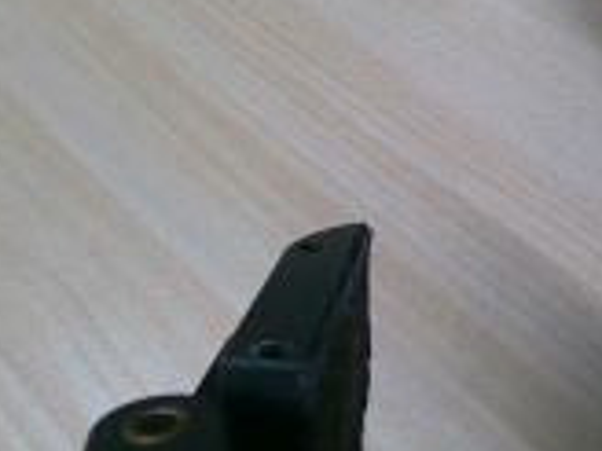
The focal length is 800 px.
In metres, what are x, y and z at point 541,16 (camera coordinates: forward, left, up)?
(0.153, -0.048, 0.042)

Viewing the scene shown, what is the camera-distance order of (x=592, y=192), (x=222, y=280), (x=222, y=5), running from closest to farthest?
(x=592, y=192) → (x=222, y=280) → (x=222, y=5)

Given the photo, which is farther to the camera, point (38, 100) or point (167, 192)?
point (38, 100)

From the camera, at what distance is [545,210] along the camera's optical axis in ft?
0.456

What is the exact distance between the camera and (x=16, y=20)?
21.4cm

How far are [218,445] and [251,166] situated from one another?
4.17 inches

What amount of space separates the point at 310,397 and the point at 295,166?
0.097 metres

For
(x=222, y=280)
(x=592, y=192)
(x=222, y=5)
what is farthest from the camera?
(x=222, y=5)

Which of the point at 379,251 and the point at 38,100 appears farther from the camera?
the point at 38,100

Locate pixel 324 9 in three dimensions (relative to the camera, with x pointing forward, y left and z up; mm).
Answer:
(176, -6, 47)

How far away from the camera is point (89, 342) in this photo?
0.171m

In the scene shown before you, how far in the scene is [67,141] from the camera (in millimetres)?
193

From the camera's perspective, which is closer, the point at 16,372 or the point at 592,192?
the point at 592,192

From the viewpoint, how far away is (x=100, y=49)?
0.652 feet

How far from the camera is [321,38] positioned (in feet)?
0.569

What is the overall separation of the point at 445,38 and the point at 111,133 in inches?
3.06

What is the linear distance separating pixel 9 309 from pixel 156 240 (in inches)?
1.42

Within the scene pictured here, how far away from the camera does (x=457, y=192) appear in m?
0.148

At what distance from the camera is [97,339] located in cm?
17.0

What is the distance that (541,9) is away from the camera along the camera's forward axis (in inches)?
6.04

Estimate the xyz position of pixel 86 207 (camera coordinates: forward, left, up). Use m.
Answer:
(0.184, 0.045, 0.004)

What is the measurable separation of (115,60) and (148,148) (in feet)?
0.088
